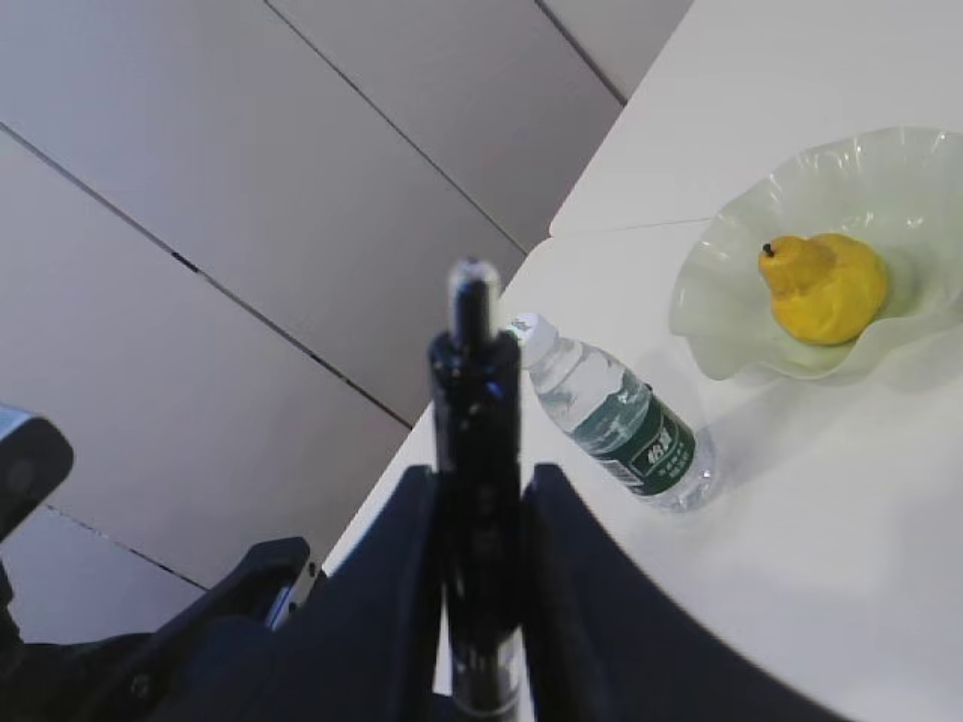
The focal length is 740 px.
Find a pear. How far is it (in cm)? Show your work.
Location: (820, 286)
Edges: (822, 235), (829, 346)
Span in the image = √((829 - 822)² + (346 - 235)²) = 111 px
Physical span ≈ 7.3 cm
Depth = focal length · physical span / span in the image = 740 · 7.3 / 111 = 48.7 cm
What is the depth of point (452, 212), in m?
1.236
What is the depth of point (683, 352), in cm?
61.2
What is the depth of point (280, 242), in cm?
110.4
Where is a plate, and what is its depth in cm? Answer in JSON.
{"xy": [707, 324], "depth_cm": 55.6}
